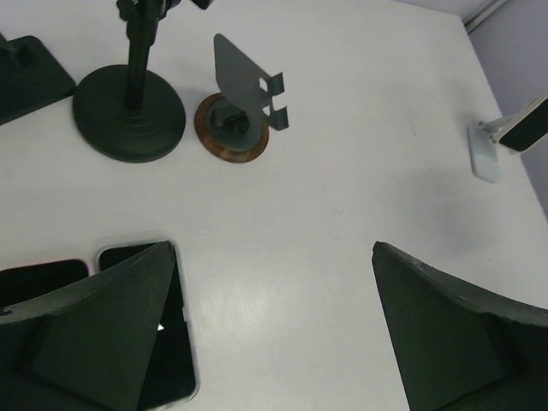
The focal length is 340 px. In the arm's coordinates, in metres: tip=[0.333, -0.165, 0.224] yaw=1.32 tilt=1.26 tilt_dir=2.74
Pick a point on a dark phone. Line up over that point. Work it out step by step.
Dark phone: pixel (169, 380)
Spot straight below the gripper: (183, 293)
Offset right in the image ≈ -0.005 m
Offset up in the image ≈ -0.078 m
Image right, in the arm's axes = (cos(yaw), sin(yaw)) = (cos(1.32), sin(1.32)) = (0.248, 0.969)
Image up, in the arm's axes = (-sin(yaw), cos(yaw)) = (-0.969, 0.248)
Move = offset right · image right + offset up · image up = -0.005 · (0.248, 0.969) + (-0.078) · (-0.969, 0.248) = (0.074, -0.024) m
Target = tip + move = (0.333, -0.165) + (0.074, -0.024) = (0.407, -0.189) m
Distance to move = √(0.074² + (-0.024)²) = 0.078 m
Lined up before moving (within 0.02 m)? 0.078 ≥ 0.02, so no
